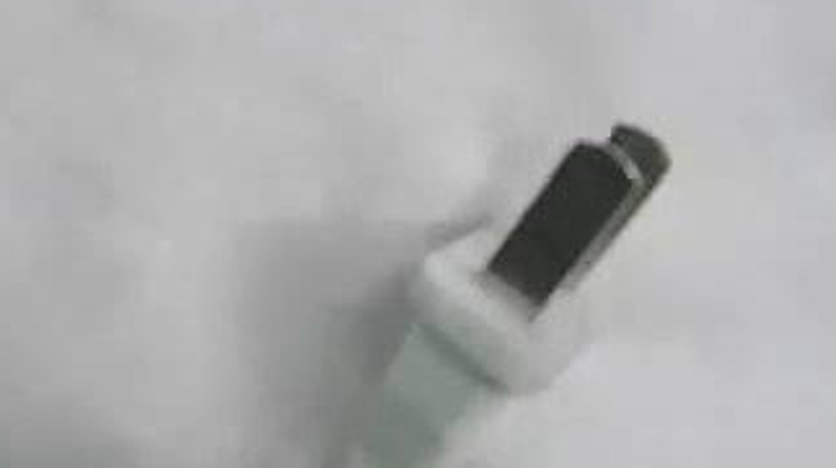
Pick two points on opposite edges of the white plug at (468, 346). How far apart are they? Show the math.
Actual span: about 1.4 cm
Opposite edges: (412, 291), (517, 395)
Span in the image = sqrt((517 - 412)^2 + (395 - 291)^2) = 148 px
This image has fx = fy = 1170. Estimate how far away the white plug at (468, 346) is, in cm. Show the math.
Depth = focal length * actual span / span in the image = 1170 * 1.4 / 148 = 11.1 cm
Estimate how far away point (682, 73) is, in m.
0.11
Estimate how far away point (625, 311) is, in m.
0.12
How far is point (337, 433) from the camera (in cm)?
12.2
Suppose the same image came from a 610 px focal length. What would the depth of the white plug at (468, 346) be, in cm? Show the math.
Depth = focal length * actual span / span in the image = 610 * 1.4 / 148 = 5.8 cm
